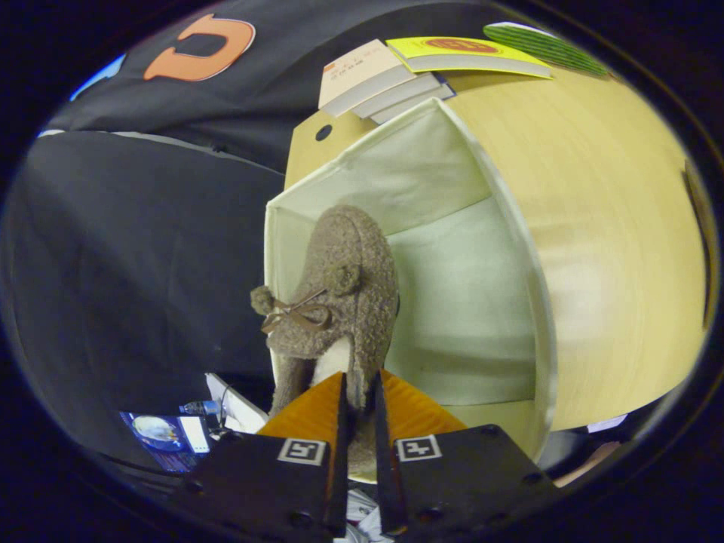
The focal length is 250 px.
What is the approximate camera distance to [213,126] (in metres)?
0.634

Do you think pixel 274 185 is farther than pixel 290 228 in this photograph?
Yes

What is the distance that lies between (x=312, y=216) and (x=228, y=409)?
2.519 feet

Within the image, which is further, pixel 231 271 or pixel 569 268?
pixel 231 271

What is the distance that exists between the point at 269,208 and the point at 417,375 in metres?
0.282

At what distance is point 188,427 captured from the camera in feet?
1.704

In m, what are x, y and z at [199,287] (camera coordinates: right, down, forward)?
(-0.582, 0.061, 0.752)

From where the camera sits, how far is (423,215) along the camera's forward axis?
0.961 feet

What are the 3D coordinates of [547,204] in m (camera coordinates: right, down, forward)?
(0.215, -0.091, 0.218)

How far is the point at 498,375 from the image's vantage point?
0.720ft

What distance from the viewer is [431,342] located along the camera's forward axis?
0.282 meters

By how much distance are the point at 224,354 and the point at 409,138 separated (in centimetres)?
99.3

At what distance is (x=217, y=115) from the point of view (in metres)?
0.584

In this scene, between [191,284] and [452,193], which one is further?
[191,284]

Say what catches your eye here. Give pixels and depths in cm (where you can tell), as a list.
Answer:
- light wooden cabinet [604, 249]
- fuzzy brown shoe [336, 302]
- storage box [468, 302]: 26.5 cm
- yellow cover [469, 48]
- bottle [200, 409]: 60.4 cm

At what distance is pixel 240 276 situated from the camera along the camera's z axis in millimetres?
858

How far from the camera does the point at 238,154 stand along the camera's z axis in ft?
2.736

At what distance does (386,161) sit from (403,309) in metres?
0.212
